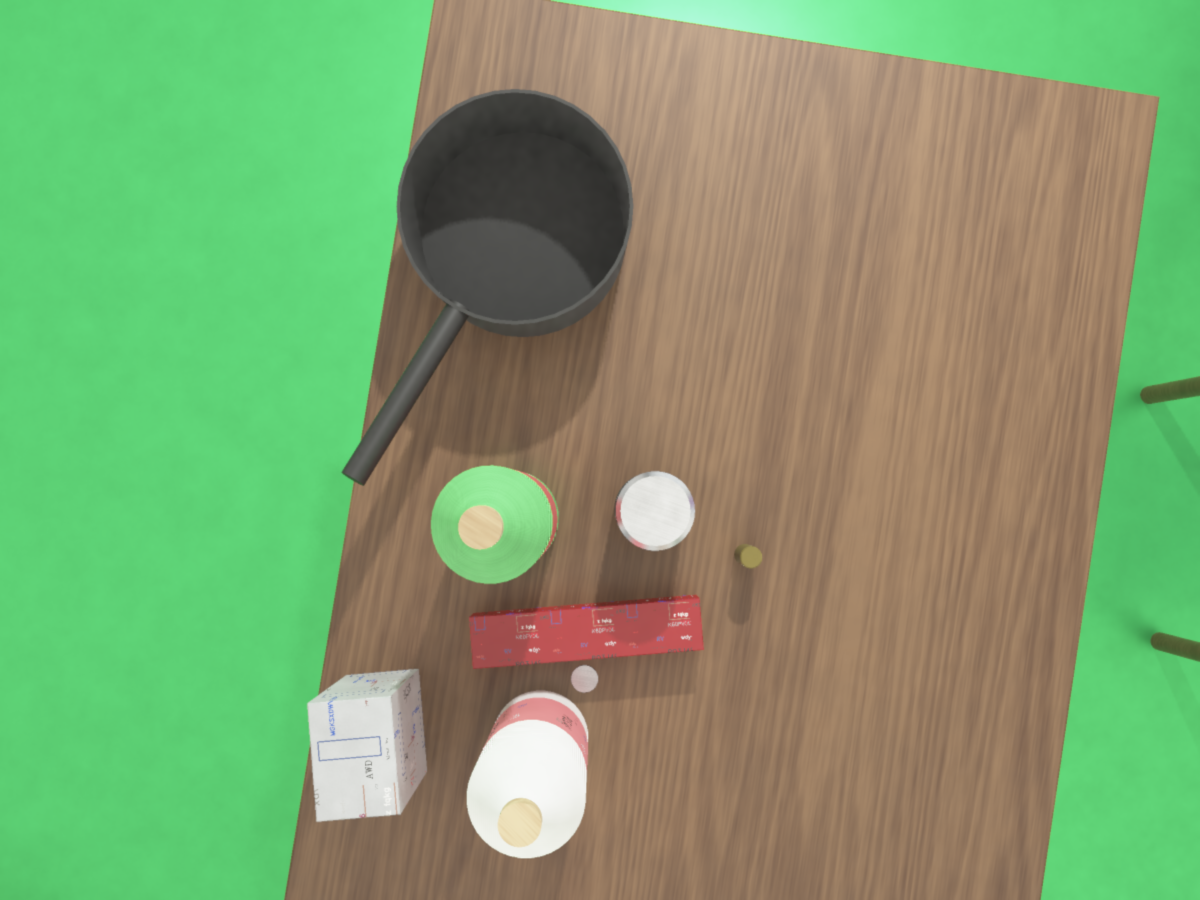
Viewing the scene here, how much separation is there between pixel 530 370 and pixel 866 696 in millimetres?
432

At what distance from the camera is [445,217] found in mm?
1208

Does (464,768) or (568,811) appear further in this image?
(464,768)

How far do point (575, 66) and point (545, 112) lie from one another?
10.0cm

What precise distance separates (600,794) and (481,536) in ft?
1.33

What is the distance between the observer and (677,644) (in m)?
1.16

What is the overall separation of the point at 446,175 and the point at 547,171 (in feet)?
0.31

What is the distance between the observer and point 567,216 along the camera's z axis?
1.21 m

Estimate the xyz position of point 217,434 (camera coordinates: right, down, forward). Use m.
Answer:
(-0.592, -0.024, 2.013)

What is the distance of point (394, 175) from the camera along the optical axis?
2.03m

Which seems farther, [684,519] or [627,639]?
[627,639]

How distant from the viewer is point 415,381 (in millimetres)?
1079

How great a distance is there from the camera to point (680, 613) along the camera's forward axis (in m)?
1.16

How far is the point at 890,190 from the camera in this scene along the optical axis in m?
1.21

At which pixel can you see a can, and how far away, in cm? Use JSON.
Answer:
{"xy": [654, 510], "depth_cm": 108.1}

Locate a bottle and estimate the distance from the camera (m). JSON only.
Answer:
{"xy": [493, 523], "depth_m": 0.892}

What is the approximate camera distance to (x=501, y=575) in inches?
37.74

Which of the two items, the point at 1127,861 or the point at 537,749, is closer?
the point at 537,749

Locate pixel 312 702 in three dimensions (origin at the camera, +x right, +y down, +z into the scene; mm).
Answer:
(-230, 202, 1040)
